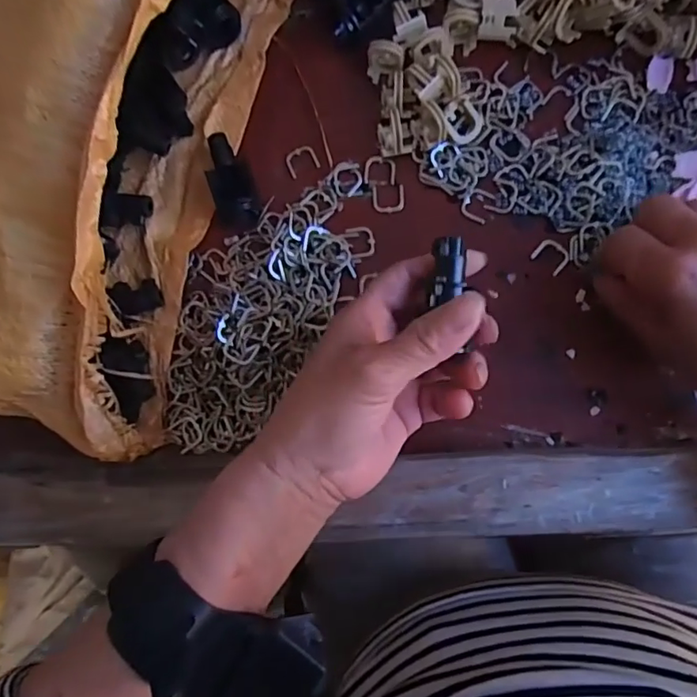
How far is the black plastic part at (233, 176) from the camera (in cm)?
32.6
